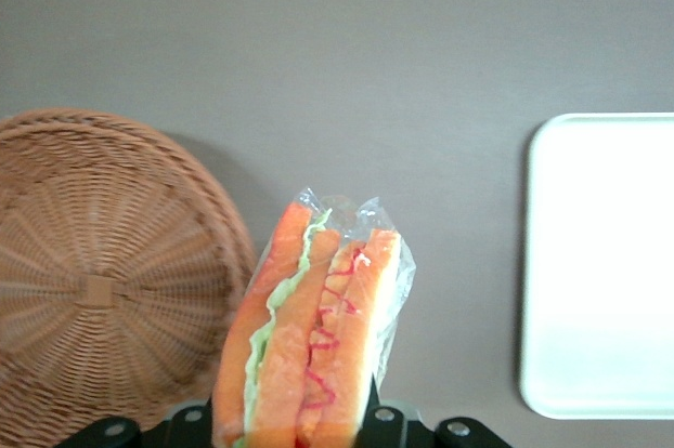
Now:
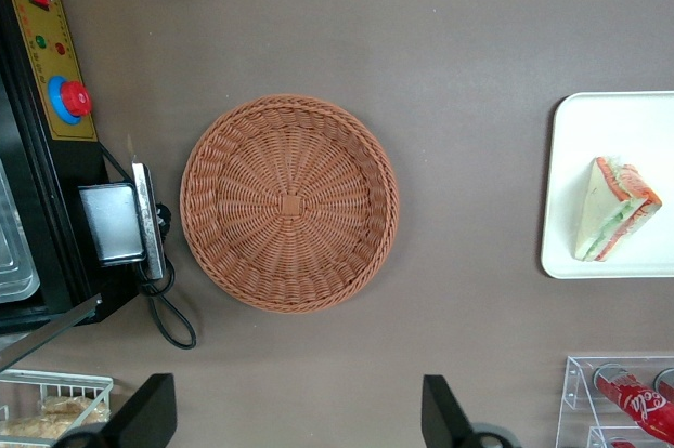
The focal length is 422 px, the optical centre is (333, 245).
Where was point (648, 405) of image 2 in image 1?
out of view
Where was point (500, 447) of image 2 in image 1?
on the gripper
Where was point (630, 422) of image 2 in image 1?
out of view
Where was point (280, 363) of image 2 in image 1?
out of view
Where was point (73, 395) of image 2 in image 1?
out of view
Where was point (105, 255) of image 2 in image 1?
out of view
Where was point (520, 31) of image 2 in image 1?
[468, 21]
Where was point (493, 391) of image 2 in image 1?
out of view
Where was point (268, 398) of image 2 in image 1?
out of view
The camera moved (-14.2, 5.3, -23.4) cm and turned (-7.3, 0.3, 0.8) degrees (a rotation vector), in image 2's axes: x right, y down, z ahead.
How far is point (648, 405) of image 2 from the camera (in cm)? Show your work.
Same point in image 1: out of view, so can't triangulate
Estimated depth ≈ 57.3 cm
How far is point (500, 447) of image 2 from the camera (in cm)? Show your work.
Same point in image 1: it moves with the camera, so can't triangulate
Estimated depth ≈ 10.1 cm
